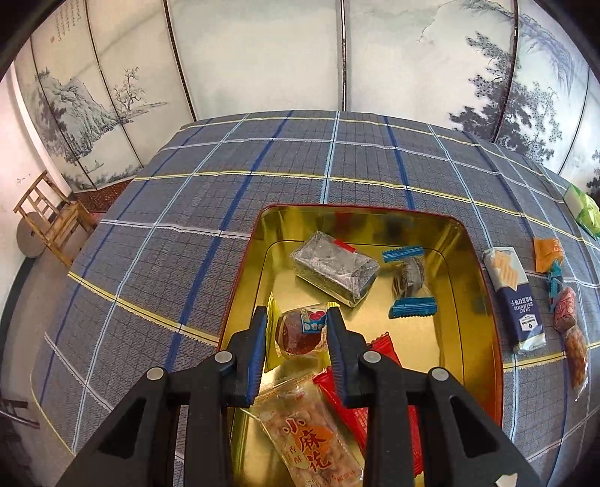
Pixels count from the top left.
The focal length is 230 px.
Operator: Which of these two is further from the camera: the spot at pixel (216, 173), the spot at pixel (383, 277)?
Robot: The spot at pixel (216, 173)
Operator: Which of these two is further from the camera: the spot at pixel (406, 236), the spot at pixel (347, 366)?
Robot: The spot at pixel (406, 236)
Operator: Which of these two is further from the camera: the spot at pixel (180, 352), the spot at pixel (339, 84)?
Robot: The spot at pixel (339, 84)
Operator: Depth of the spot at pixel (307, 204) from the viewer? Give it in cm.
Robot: 18.2 cm
